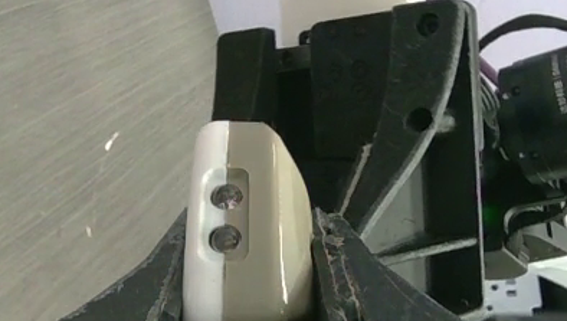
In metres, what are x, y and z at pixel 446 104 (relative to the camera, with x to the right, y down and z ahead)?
(0.052, -0.018, 0.200)

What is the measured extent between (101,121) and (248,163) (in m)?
0.482

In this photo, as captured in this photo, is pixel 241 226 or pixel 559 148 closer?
pixel 241 226

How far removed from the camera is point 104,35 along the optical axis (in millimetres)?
581

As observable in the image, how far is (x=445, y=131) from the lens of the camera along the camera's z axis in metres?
0.198

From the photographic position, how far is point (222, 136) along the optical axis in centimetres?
11.2

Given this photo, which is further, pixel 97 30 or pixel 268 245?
pixel 97 30

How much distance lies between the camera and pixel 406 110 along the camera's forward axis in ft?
0.610

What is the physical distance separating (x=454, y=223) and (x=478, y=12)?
0.610m

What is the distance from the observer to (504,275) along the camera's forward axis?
1.089ft

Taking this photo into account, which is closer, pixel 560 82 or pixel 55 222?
pixel 560 82

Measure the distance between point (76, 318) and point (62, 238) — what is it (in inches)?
17.47

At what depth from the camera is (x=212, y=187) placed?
10.6 centimetres

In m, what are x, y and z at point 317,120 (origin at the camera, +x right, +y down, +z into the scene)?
(0.012, -0.015, 0.228)

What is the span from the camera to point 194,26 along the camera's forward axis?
2.453ft

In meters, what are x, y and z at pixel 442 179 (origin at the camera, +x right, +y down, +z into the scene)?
(0.051, 0.006, 0.201)

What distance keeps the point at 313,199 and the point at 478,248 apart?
6.1 centimetres

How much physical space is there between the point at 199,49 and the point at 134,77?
0.149m

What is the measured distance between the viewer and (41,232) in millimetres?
477

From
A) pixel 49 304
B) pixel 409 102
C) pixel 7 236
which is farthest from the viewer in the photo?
pixel 49 304

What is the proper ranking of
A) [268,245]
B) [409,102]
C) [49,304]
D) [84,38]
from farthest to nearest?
[84,38]
[49,304]
[409,102]
[268,245]

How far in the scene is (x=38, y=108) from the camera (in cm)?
49.0

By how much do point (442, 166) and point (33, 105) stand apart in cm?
38.1
